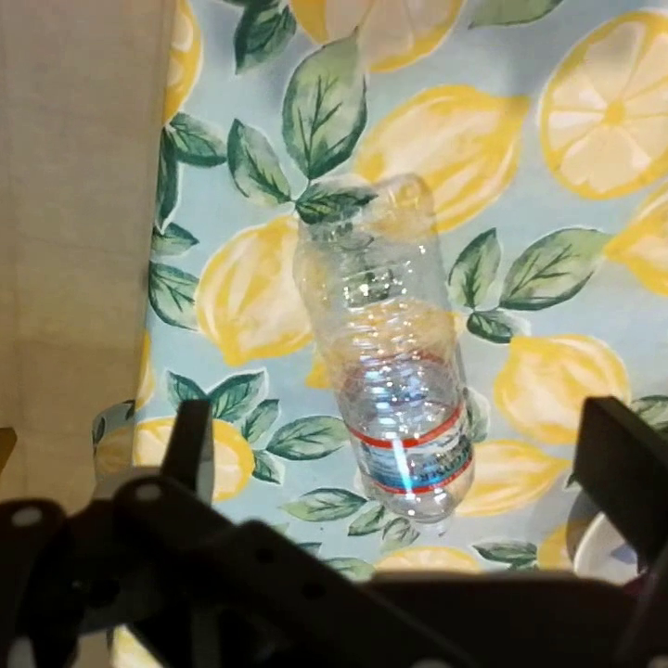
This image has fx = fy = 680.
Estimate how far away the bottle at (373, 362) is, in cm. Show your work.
True size ≈ 6.9 cm
Endpoints: (327, 371), (456, 347)
Apparent size = √((456 − 327)² + (371 − 347)²) = 131 px
Distance from the camera = focal length × true size ÷ apparent size = 680 × 6.9 ÷ 131 = 35.8 cm
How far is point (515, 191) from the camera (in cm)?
31.6
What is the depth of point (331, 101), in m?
0.294
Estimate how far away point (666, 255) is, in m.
0.333
